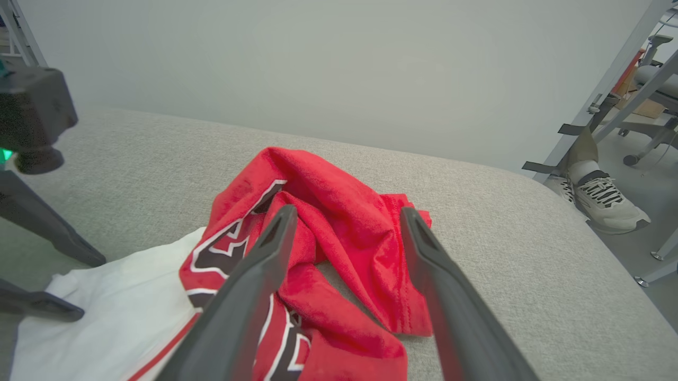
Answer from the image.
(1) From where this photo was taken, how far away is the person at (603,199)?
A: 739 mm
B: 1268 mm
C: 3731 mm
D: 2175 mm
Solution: A: 739 mm
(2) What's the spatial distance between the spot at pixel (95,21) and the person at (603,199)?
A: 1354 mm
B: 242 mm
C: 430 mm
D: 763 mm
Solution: A: 1354 mm
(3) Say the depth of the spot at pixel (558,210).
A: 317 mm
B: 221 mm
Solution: A: 317 mm
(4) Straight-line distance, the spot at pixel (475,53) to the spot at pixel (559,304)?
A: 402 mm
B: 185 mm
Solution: A: 402 mm
